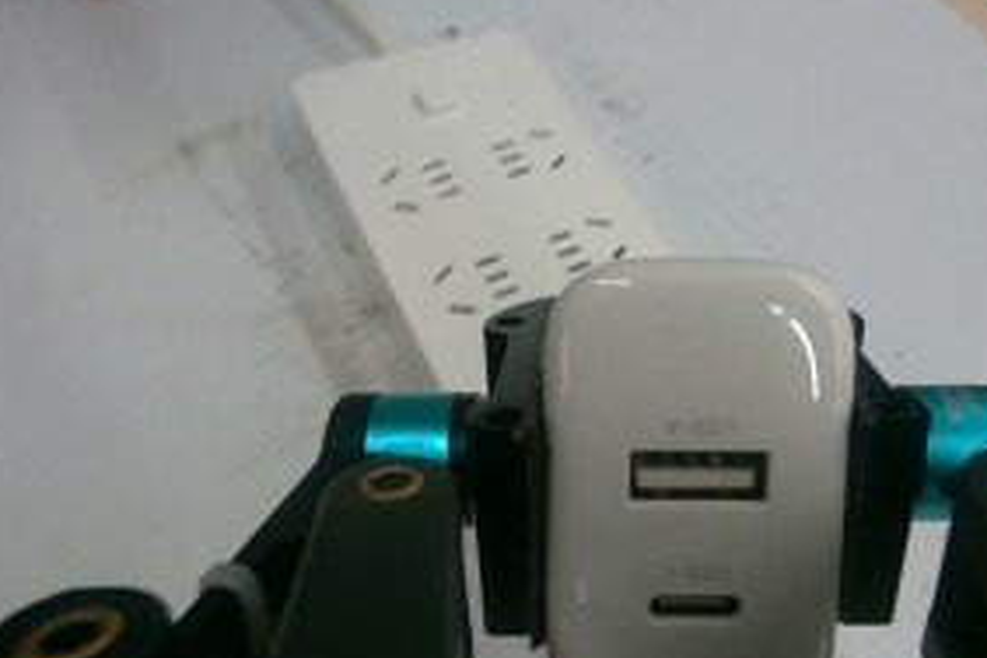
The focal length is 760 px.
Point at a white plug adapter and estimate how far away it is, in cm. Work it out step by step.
Location: (701, 358)
Edges: (551, 505), (841, 505)
Apparent size = 841 - 551 = 290 px
Actual size ≈ 3.4 cm
Distance from the camera = focal length * actual size / apparent size = 760 * 3.4 / 290 = 8.9 cm
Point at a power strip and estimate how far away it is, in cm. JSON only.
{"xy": [488, 201], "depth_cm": 24.4}
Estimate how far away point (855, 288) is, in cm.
29.0
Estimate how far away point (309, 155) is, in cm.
27.9
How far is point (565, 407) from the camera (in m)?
0.09
